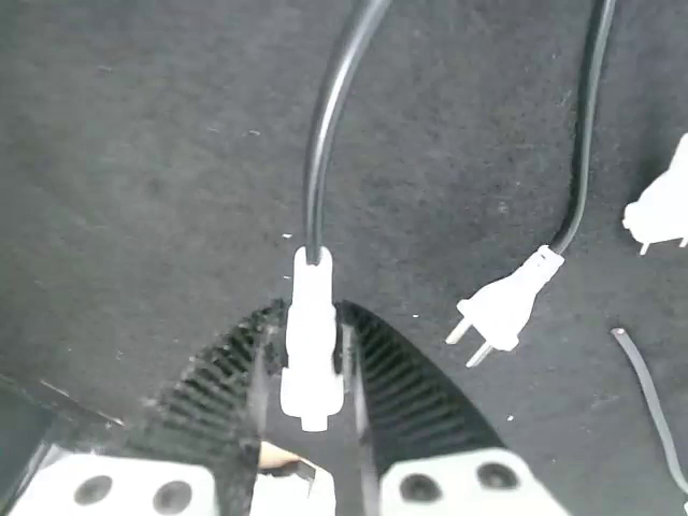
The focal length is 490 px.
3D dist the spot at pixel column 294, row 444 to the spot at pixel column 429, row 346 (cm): 10.0
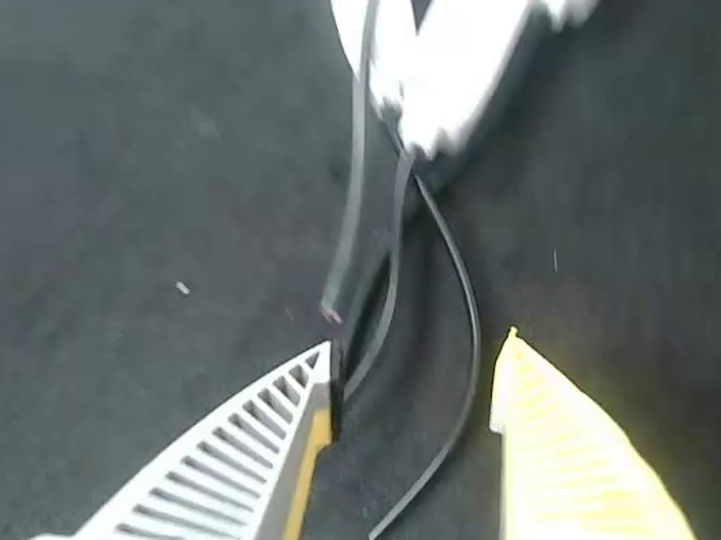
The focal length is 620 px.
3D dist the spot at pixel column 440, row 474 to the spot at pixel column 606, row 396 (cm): 4.7
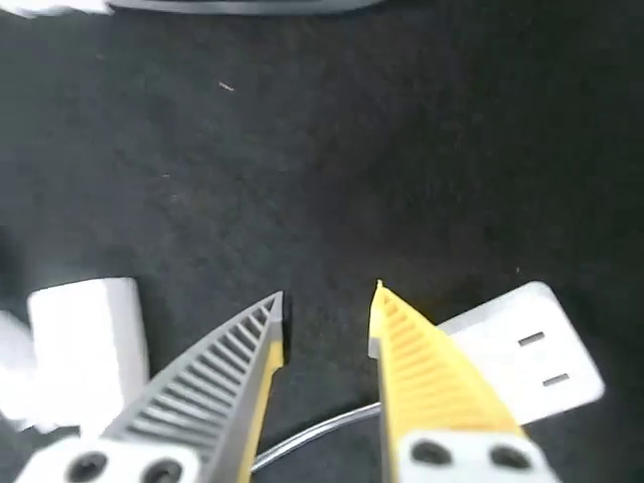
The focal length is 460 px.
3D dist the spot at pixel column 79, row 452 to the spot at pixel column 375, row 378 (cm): 10.1
